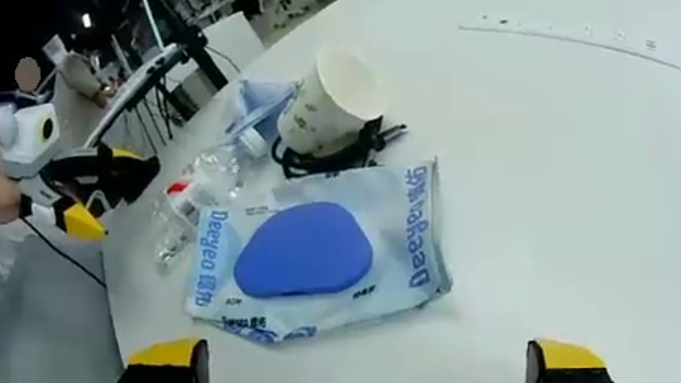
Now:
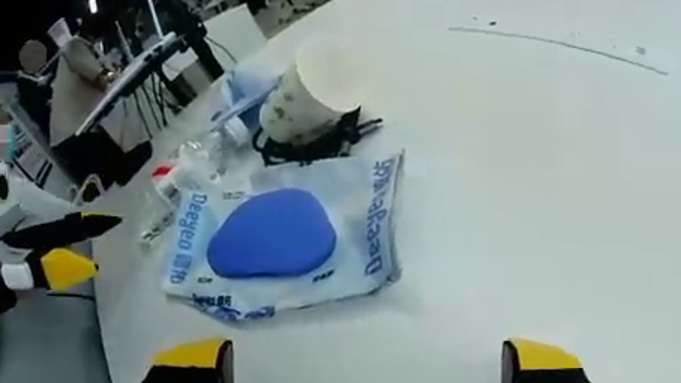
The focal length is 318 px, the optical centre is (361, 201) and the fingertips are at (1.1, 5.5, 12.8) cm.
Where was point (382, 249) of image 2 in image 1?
[428, 261]
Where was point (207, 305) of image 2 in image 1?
[239, 327]
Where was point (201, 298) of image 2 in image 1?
[232, 320]
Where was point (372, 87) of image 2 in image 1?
[391, 93]
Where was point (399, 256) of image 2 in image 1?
[448, 267]
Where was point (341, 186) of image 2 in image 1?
[373, 197]
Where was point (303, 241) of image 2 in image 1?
[339, 256]
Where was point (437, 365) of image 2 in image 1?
[491, 375]
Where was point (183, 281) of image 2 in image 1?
[210, 303]
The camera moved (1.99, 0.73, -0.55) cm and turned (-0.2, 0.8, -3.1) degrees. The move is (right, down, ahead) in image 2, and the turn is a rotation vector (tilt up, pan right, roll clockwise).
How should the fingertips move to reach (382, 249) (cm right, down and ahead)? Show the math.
In image 1: (428, 261)
Lens distortion: small
Without the rotation = (428, 261) rotated by (0.2, -0.8, 3.1) degrees = (420, 263)
Parallax in x = 420 - 382 = 38 px
Pixels from centre = 420 - 361 = 59 px
Depth = (focal length * move right - pixels from centre * move ahead) / parallax = (318 * 1.99 - 59 * (-0.55)) / 38 = (632.82 - (-32.45)) / 38 = 665.27 / 38 = 17.5 cm
Right of the camera = (x - centre x) * depth / focal length = (382 - 361) * 17.5 / 318 = 1.2 cm
Down from the camera = (y - centre y) * depth / focal length = (249 - 201) * 17.5 / 318 = 2.6 cm
From the fingertips = (right, down, depth) - fingertips = (1.2, 2.6, 17.5) - (1.1, 5.5, 12.8) = (0.1, -2.9, 4.7) cm
Would the fingertips close on that exact spot? no
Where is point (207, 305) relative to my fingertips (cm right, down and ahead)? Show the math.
In image 1: (239, 327)
Lens distortion: too large to triangulate
Depth: about 20.3 cm
Right of the camera: about -11.2 cm
Down from the camera: about 7.6 cm
From the fingertips = (right, down, depth) - fingertips = (-11.2, 7.6, 20.3) - (1.1, 5.5, 12.8) = (-12.3, 2.1, 7.5) cm
Would the fingertips close on that exact spot? no
